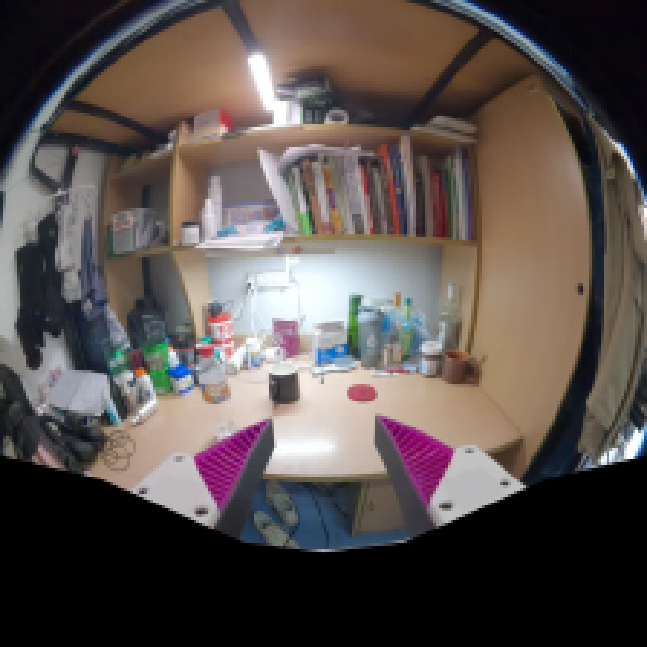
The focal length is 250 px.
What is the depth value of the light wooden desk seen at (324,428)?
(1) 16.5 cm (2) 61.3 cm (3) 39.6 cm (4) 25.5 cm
2
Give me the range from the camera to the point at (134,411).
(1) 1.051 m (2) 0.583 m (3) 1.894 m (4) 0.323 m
2
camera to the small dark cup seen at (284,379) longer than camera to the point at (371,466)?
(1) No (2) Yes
2
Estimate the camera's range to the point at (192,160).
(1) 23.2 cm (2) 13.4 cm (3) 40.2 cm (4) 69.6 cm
4
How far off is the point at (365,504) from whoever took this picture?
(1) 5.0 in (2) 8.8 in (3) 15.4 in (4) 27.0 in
4
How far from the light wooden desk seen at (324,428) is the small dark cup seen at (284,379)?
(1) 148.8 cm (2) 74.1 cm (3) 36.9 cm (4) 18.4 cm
4
